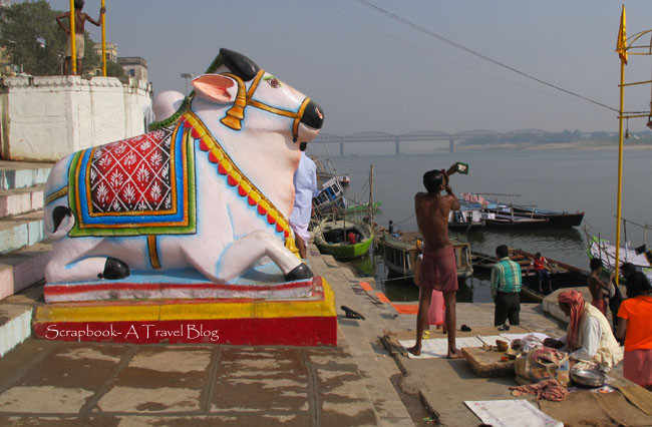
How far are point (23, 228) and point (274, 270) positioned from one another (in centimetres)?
305

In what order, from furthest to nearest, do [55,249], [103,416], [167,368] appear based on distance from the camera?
[55,249]
[167,368]
[103,416]

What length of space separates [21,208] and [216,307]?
4.01 meters

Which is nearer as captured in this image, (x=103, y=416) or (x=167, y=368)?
(x=103, y=416)

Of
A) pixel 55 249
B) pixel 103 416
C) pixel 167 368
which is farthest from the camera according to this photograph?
pixel 55 249

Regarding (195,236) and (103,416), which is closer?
(103,416)

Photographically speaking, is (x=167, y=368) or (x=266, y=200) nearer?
(x=167, y=368)

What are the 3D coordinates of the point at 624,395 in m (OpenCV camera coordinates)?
(2.21, 1.35, 4.00)

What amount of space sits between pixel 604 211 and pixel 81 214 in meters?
45.6

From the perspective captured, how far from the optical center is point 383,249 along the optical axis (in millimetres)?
23109

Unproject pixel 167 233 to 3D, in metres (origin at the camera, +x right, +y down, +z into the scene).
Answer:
(-1.35, 0.17, 4.61)

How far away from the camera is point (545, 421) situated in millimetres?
3623

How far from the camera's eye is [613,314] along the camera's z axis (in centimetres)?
870

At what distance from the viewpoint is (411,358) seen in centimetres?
484

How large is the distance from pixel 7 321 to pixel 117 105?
286 inches

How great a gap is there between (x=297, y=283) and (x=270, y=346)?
58cm

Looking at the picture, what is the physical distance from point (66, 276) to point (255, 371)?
1908 millimetres

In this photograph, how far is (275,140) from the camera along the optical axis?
502 cm

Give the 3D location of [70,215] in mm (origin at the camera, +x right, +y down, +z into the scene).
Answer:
(-2201, 13, 4672)

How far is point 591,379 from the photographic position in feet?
13.3

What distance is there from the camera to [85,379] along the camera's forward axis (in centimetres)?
380

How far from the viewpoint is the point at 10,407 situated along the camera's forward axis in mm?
3355

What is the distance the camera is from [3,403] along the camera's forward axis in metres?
3.40
